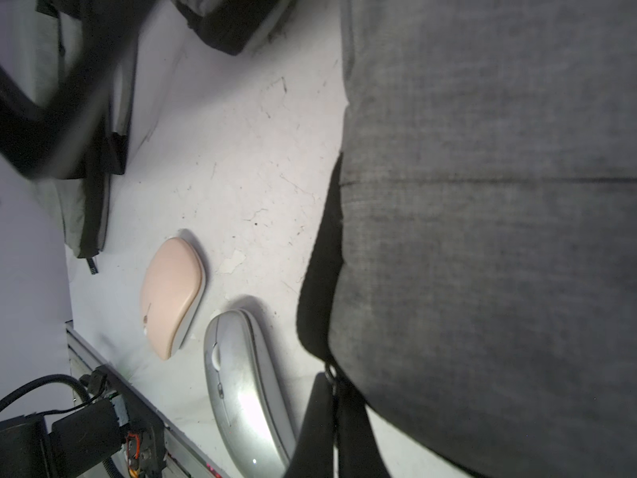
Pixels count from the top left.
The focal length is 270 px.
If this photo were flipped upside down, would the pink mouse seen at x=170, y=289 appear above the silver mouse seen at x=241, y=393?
no
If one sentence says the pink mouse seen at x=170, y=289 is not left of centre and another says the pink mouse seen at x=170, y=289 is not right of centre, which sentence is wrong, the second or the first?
the first
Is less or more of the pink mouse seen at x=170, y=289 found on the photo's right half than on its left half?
less
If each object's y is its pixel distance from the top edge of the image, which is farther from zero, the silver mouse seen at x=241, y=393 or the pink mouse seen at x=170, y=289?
the silver mouse
